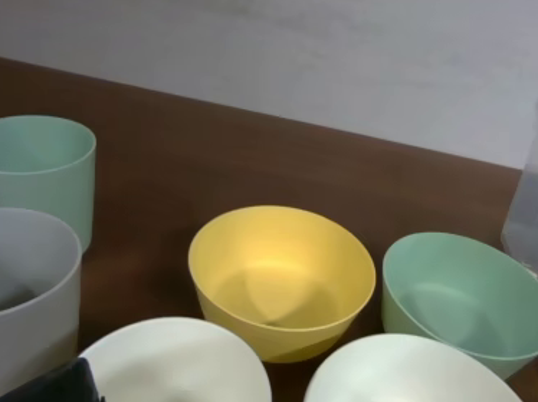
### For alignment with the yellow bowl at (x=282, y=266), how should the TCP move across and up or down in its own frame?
Left: 34 mm, down: 120 mm.

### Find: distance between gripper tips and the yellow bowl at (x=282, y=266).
About 266 mm.

